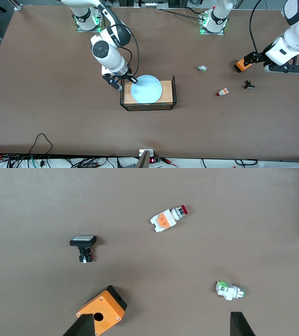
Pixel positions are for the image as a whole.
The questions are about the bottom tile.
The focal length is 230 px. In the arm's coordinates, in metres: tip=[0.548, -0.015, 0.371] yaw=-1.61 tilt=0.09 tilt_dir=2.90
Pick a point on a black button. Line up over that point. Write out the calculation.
Black button: pixel (82, 247)
Where the gripper would land: (177, 229)
Error right in the image ≈ -0.210 m
Error up in the image ≈ -0.033 m
Image right, in the arm's axes = (cos(yaw), sin(yaw)) = (cos(-1.61), sin(-1.61)) = (-0.039, -0.999)
Image up, in the arm's axes = (-sin(yaw), cos(yaw)) = (0.999, -0.039)
Move = error right × image right + error up × image up = -0.210 × (-0.039, -0.999) + (-0.033) × (0.999, -0.039) = (-0.025, 0.211) m
New position = tip + move = (0.548, -0.015) + (-0.025, 0.211) = (0.523, 0.196) m
Length of the move = √((-0.025)² + 0.211²) = 0.212 m
Lined up already (within 0.02 m)? 0.212 ≥ 0.02, so no
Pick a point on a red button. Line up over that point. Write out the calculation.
Red button: pixel (168, 217)
Where the gripper would land: (177, 229)
Error right in the image ≈ -0.019 m
Error up in the image ≈ 0.030 m
Image right, in the arm's axes = (cos(yaw), sin(yaw)) = (cos(-1.61), sin(-1.61)) = (-0.039, -0.999)
Image up, in the arm's axes = (-sin(yaw), cos(yaw)) = (0.999, -0.039)
Move = error right × image right + error up × image up = -0.019 × (-0.039, -0.999) + 0.030 × (0.999, -0.039) = (0.031, 0.018) m
New position = tip + move = (0.548, -0.015) + (0.031, 0.018) = (0.579, 0.003) m
Length of the move = √(0.031² + 0.018²) = 0.036 m
Lined up already (within 0.02 m)? 0.036 ≥ 0.02, so no
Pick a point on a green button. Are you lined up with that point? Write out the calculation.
Green button: pixel (230, 291)
Where the gripper would land: (177, 229)
Error right in the image ≈ 0.120 m
Error up in the image ≈ -0.139 m
Image right, in the arm's axes = (cos(yaw), sin(yaw)) = (cos(-1.61), sin(-1.61)) = (-0.039, -0.999)
Image up, in the arm's axes = (-sin(yaw), cos(yaw)) = (0.999, -0.039)
Move = error right × image right + error up × image up = 0.120 × (-0.039, -0.999) + (-0.139) × (0.999, -0.039) = (-0.144, -0.114) m
New position = tip + move = (0.548, -0.015) + (-0.144, -0.114) = (0.404, -0.129) m
Length of the move = √((-0.144)² + (-0.114)²) = 0.184 m
Lined up (within 0.02 m)? 0.184 ≥ 0.02, so no
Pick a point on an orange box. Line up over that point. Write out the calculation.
Orange box: pixel (103, 309)
Where the gripper would land: (177, 229)
Error right in the image ≈ -0.163 m
Error up in the image ≈ -0.168 m
Image right, in the arm's axes = (cos(yaw), sin(yaw)) = (cos(-1.61), sin(-1.61)) = (-0.039, -0.999)
Image up, in the arm's axes = (-sin(yaw), cos(yaw)) = (0.999, -0.039)
Move = error right × image right + error up × image up = -0.163 × (-0.039, -0.999) + (-0.168) × (0.999, -0.039) = (-0.161, 0.169) m
New position = tip + move = (0.548, -0.015) + (-0.161, 0.169) = (0.387, 0.154) m
Length of the move = √((-0.161)² + 0.169²) = 0.233 m
Lined up already (within 0.02 m)? 0.233 ≥ 0.02, so no
